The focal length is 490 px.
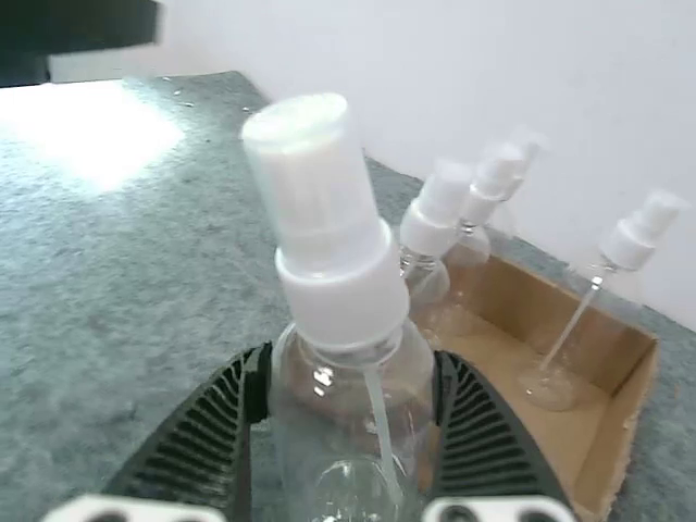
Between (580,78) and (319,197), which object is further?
(580,78)

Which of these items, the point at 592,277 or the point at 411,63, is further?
the point at 411,63

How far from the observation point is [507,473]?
84mm

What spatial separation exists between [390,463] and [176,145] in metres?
0.501

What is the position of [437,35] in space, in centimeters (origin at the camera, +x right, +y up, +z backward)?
(8.5, 24.2, -52.6)

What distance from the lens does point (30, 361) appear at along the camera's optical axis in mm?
273

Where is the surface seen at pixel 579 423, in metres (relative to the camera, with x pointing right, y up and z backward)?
(0.145, -0.106, -0.324)

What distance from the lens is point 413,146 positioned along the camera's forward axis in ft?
1.930

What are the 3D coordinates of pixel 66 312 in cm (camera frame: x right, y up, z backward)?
(-18.1, -3.1, -30.6)

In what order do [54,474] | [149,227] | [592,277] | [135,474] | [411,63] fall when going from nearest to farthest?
[135,474] < [54,474] < [592,277] < [149,227] < [411,63]

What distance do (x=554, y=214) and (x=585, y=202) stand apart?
3.3cm

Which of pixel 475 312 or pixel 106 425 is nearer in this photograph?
pixel 106 425

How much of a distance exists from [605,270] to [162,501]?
277 millimetres

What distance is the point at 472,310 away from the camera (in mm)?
391

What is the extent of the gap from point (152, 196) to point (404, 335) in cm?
38.8

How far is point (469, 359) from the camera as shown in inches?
13.85

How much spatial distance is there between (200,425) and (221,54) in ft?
2.639

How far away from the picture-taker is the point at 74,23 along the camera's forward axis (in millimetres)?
120

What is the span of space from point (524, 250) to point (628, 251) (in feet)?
0.774

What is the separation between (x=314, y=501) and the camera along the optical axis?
126mm

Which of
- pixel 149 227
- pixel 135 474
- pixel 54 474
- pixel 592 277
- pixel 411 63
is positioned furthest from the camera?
pixel 411 63

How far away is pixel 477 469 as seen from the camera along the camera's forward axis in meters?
0.087

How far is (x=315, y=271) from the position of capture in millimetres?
95
